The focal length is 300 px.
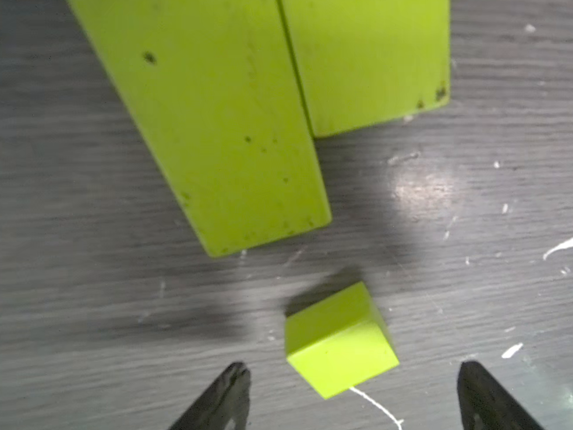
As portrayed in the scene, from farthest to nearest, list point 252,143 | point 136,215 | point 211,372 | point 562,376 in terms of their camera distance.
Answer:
point 562,376 > point 211,372 > point 136,215 > point 252,143

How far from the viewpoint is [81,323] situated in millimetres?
101

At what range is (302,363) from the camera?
0.304 feet

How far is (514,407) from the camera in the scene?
0.212 feet

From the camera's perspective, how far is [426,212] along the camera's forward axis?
3.36 inches

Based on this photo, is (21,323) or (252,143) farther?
(21,323)

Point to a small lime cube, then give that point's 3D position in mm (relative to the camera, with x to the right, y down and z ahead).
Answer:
(339, 339), at (17, 35, 88)

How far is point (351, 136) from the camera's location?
74 millimetres

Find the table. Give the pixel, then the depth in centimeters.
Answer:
(55,326), 10.1 centimeters

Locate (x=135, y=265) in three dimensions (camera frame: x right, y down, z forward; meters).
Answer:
(-0.040, 0.013, 0.092)

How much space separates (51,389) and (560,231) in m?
0.182

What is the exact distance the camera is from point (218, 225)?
0.069 metres

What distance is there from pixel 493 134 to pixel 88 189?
0.105 metres

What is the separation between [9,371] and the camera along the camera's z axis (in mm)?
109

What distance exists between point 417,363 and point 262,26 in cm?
13.1

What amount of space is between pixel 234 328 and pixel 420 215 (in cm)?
7.1

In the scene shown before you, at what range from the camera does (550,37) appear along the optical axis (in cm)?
6.2

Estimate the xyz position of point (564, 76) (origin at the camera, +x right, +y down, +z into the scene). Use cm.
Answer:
(7.5, -3.5, 6.6)

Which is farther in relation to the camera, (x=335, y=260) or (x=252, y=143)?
(x=335, y=260)
